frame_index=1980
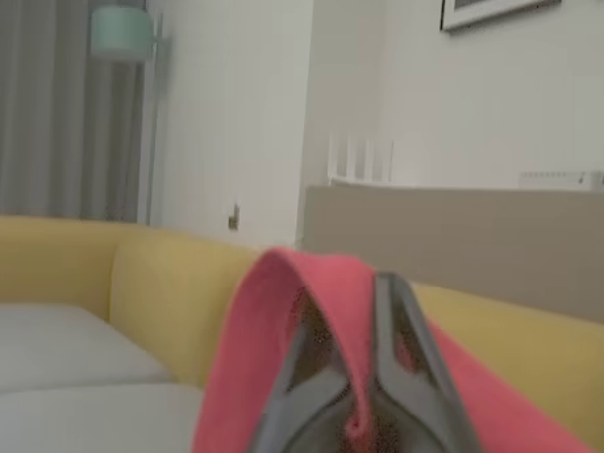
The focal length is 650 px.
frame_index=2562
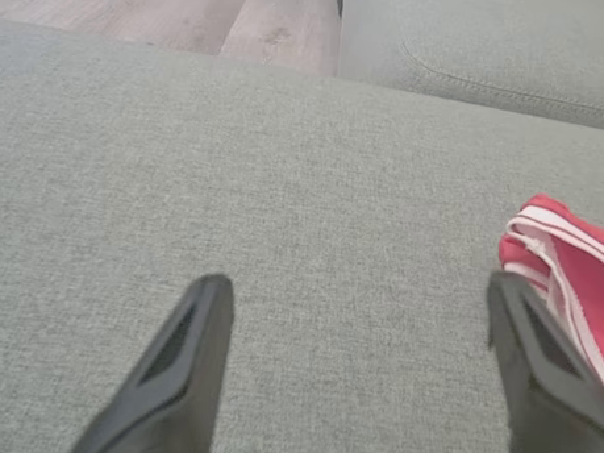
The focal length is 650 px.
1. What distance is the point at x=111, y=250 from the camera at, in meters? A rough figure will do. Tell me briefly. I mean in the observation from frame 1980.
Estimated at 2.8 m.
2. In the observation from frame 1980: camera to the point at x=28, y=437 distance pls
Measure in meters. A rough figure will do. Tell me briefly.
Somewhere near 1.2 m.
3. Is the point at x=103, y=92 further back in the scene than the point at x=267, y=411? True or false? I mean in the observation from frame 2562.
True
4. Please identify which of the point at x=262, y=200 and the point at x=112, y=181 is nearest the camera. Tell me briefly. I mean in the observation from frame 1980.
the point at x=262, y=200
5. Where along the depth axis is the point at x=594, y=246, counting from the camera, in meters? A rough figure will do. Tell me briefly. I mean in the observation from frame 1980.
Roughly 1.1 m from the viewpoint.
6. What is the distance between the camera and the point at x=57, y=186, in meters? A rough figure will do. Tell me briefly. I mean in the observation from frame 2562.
Close to 0.3 m.
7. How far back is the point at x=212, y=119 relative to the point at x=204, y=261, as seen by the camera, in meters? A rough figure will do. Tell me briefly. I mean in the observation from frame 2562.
Around 0.1 m deeper.
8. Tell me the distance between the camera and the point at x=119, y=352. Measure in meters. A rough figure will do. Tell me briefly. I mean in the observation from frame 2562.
Roughly 0.2 m.
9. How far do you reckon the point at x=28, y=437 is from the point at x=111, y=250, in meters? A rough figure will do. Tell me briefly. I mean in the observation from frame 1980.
1.6 m
